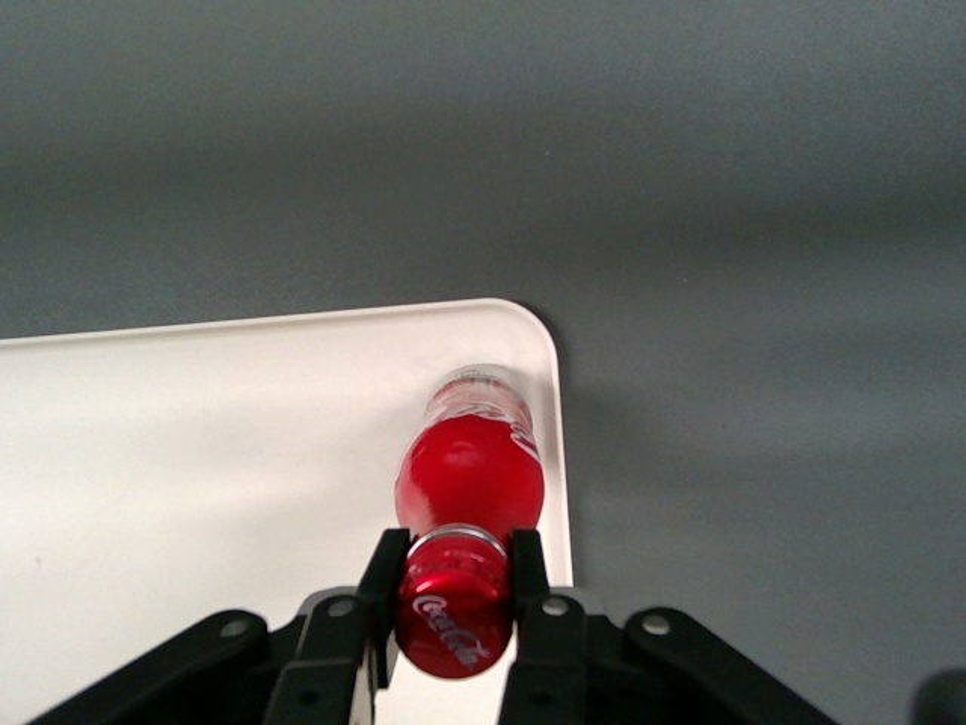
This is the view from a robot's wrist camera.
Question: Could you tell me the width of the red cap at (455, 618)? Round it.
Answer: A grasp on the red cap at (455, 618) requires a jaw opening of about 0.02 m.

Question: Depth-wise, the red cap at (455, 618) or the bottle at (471, 475): which comes first?
Answer: Between the red cap at (455, 618) and the bottle at (471, 475), the one more in the foreground is the red cap.

